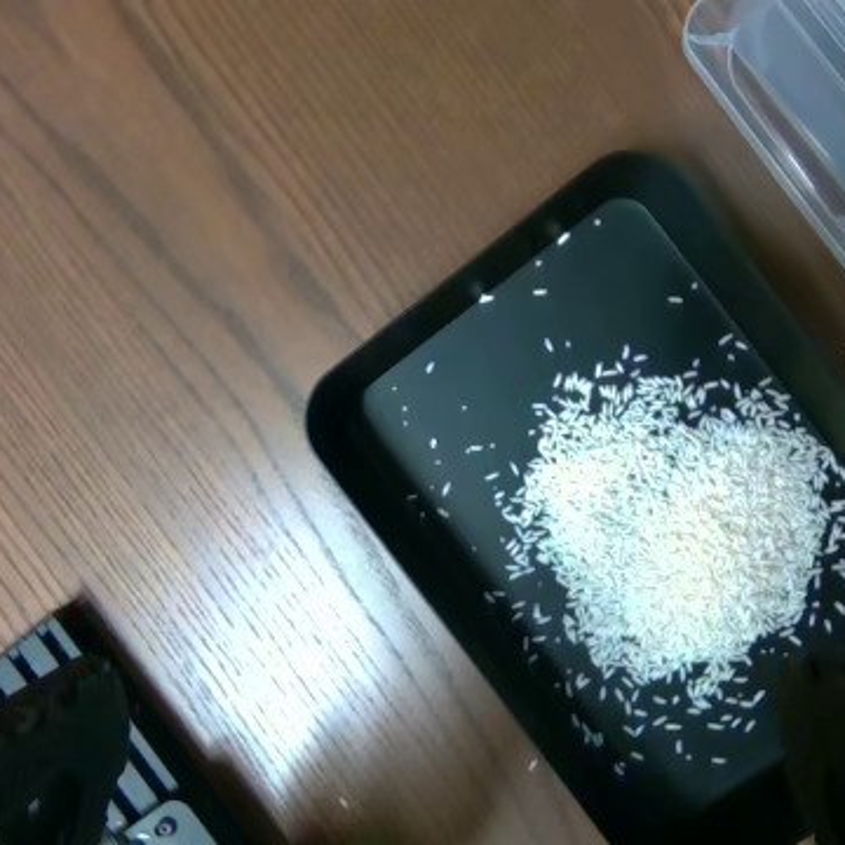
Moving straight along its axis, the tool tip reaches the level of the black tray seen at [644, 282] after 0.264 m.
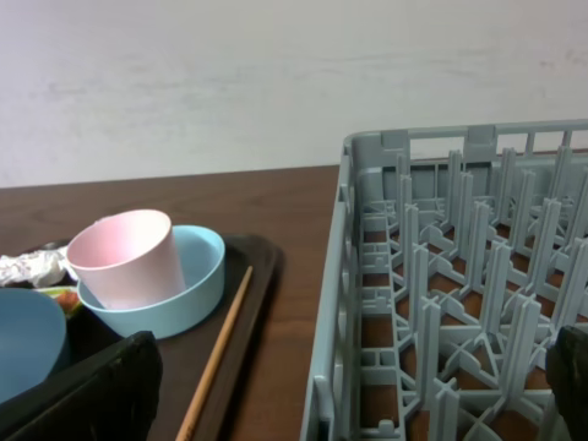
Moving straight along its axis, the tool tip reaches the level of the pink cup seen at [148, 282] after 0.172 m.
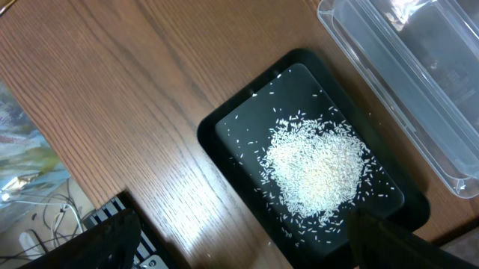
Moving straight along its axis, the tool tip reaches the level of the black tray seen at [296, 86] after 0.267 m.
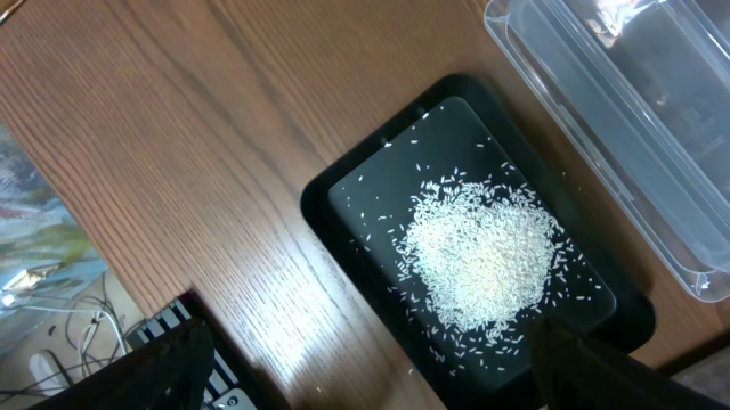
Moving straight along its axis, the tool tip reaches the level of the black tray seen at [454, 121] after 0.271 m.
